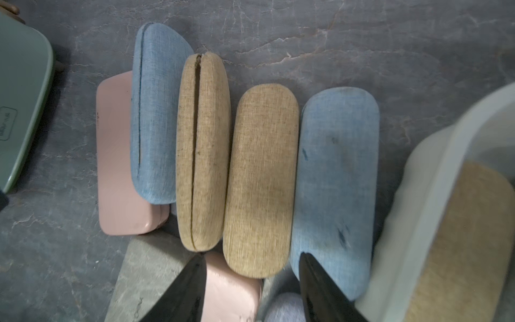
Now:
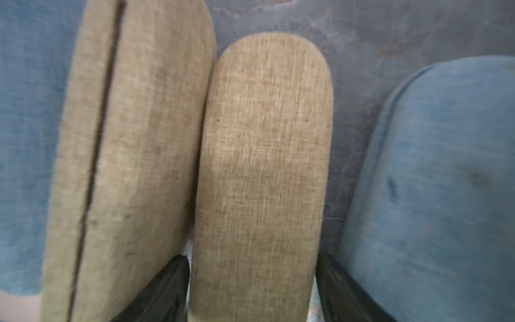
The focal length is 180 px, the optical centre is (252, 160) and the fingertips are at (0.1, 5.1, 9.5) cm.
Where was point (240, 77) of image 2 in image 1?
[252, 104]
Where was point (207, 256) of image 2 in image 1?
[235, 191]
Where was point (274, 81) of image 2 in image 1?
[268, 105]
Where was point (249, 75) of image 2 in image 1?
[256, 103]
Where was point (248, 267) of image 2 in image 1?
[257, 197]
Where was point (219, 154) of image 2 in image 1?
[242, 140]
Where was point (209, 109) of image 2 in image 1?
[237, 119]
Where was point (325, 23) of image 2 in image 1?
[298, 72]
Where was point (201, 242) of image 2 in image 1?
[233, 184]
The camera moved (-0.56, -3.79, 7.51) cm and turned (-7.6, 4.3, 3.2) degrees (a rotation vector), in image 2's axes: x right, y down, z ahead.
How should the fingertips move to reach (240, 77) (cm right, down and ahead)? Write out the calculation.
Same point in image 1: (252, 104)
Lens distortion: small
Without the rotation = (252, 104) rotated by (7.6, -4.3, -3.2) degrees = (234, 77)
Shift in x = 234 − 240 = -6 px, too small to triangulate
Depth ≈ 7.8 cm
Right of the camera ≈ -0.5 cm
Down from the camera ≈ -3.3 cm
Offset = (right, down, depth) − fingertips = (-0.5, -3.3, 7.8) − (0.1, 5.1, 9.5) = (-0.6, -8.4, -1.7) cm
Between the fingers? no
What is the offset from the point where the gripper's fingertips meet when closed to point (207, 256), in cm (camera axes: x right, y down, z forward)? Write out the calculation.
Same point in image 1: (235, 191)
Lens distortion: small
Without the rotation = (235, 191) rotated by (7.6, -4.3, -3.2) degrees = (223, 168)
Shift in y = 168 − 256 = -88 px
Pixels from centre = 168 − 160 = 8 px
Depth = (focal length × move down − pixels from centre × move ahead) / shift = (180 × (-3.79) − 8 × 7.51) / (-88) = (-682.2 − 60.08) / (-88) = -742.28 / (-88) = 8.4 cm
Right of the camera ≈ -2.1 cm
Down from the camera ≈ 4.2 cm
Offset = (right, down, depth) − fingertips = (-2.1, 4.2, 8.4) − (0.1, 5.1, 9.5) = (-2.2, -0.9, -1.1) cm
Between the fingers? maybe
